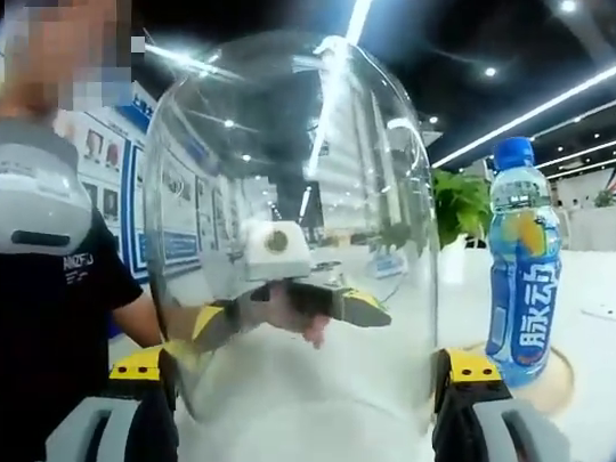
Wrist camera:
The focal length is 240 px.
Which is more close to camera, the surface at <119, 168> or the green plant at <458, 200>? -> the green plant at <458, 200>
Is the surface at <140, 216> farther from the camera than the surface at <483, 184>, or is it the other way around? -> the surface at <140, 216>
Depth estimate for the surface at <502, 186>, please. -> approximately 0.14 m
Which lies at the greater depth: the surface at <139, 81> or the surface at <107, 187>? -> the surface at <139, 81>
How far from the green plant at <458, 200> is the surface at <502, 186>? -> approximately 0.38 m
How far away does the surface at <191, 50> sit from the point where this was shot? -> approximately 1.72 m
